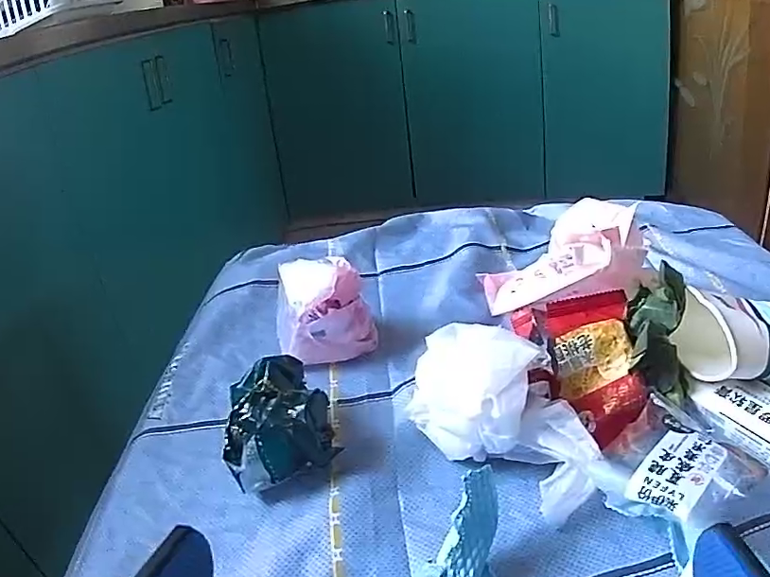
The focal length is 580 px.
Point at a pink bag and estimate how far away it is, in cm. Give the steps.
Location: (324, 312)
Edges: (323, 258), (329, 364)
Size in pixels = sqrt((329 - 323)^2 + (364 - 258)^2) = 106 px
True size: about 7.1 cm
Distance from the camera = focal length * true size / size in pixels = 580 * 7.1 / 106 = 38.8 cm
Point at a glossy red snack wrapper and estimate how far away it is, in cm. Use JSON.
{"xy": [594, 364], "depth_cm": 31.8}
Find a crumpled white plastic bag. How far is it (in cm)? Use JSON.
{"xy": [476, 393], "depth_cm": 27.6}
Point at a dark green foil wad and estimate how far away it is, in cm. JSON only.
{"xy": [277, 426], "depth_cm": 27.8}
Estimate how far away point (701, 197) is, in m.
1.581
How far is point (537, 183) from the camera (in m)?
1.810
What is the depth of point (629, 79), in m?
1.605
